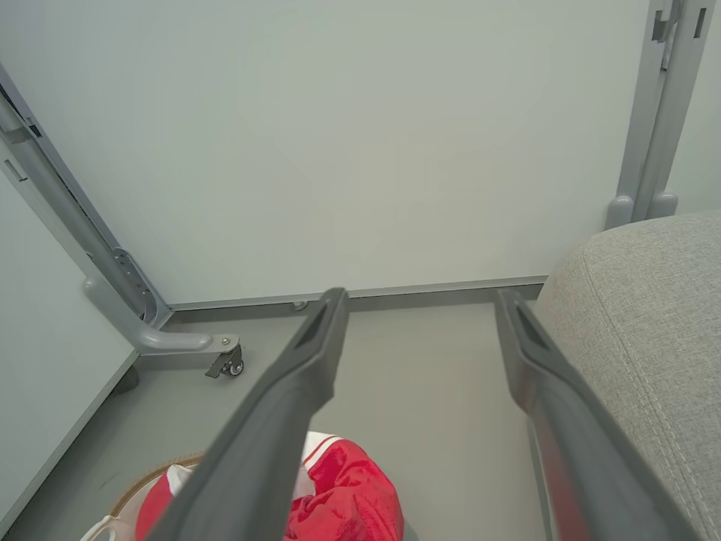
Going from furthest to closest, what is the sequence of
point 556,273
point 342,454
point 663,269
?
point 342,454, point 556,273, point 663,269

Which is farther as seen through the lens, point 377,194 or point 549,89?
point 377,194

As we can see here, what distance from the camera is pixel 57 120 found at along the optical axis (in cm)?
66.0

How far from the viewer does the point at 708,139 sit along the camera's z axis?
48.8 cm

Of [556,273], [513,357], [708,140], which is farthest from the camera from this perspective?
[708,140]

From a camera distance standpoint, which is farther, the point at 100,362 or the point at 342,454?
the point at 100,362

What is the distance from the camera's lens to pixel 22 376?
0.595 metres

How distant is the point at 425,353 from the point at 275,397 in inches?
25.95

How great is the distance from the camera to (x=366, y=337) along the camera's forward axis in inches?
30.71

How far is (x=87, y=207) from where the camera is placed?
2.480 feet

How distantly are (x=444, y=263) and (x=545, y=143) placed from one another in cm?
28.1

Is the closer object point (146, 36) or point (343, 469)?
point (343, 469)

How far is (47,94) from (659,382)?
2.926 ft

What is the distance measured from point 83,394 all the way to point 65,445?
82mm

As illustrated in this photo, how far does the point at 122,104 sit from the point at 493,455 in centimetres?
79.5

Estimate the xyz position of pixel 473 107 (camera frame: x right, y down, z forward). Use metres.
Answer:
(0.170, -0.245, 0.532)

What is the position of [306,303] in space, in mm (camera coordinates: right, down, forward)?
(-124, 80, 899)

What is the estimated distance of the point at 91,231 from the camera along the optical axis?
0.769 metres

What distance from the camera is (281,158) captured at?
2.082ft

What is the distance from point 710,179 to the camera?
0.521 metres

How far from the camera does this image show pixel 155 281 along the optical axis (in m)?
0.864

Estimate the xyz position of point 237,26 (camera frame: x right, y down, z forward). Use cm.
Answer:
(-16.9, -33.7, 52.2)

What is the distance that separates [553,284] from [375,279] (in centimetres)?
42.9
